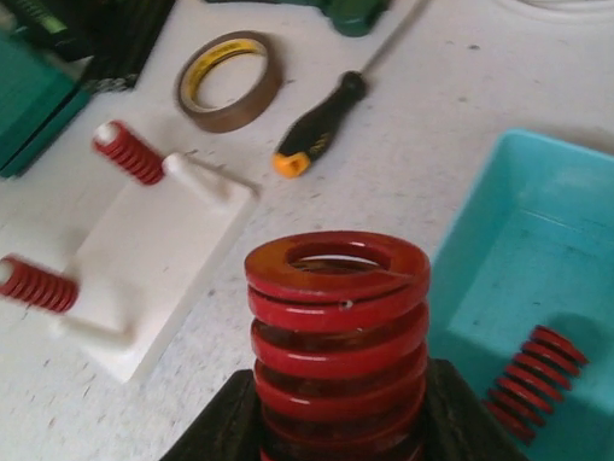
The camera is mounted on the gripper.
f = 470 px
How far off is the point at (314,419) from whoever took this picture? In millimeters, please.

73 mm.

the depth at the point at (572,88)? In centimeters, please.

30.4 cm.

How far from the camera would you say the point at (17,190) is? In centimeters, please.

47.3 cm.

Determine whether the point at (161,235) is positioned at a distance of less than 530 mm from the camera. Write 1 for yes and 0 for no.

1

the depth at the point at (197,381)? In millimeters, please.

313 mm.

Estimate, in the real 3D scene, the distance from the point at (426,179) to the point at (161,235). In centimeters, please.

20.1 cm.

